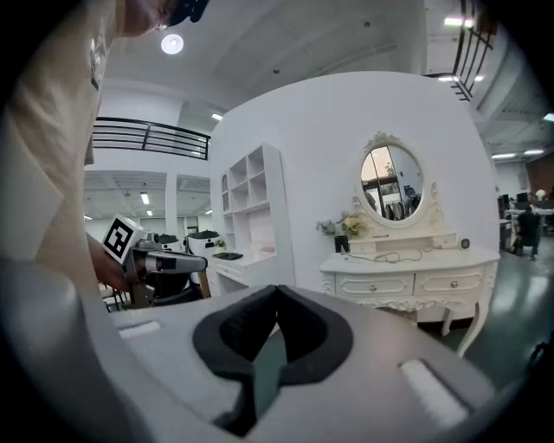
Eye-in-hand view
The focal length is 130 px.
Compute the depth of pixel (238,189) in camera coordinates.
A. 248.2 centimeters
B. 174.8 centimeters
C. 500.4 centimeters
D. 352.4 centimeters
B.
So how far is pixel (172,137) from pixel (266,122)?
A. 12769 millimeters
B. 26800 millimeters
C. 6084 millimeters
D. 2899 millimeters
D.
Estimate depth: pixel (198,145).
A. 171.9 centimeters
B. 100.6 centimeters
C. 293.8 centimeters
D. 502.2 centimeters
C.
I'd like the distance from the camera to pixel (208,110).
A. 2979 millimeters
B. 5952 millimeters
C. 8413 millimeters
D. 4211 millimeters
A.
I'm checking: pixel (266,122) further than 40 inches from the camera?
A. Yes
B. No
A.
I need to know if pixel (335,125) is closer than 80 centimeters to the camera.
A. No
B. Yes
A.
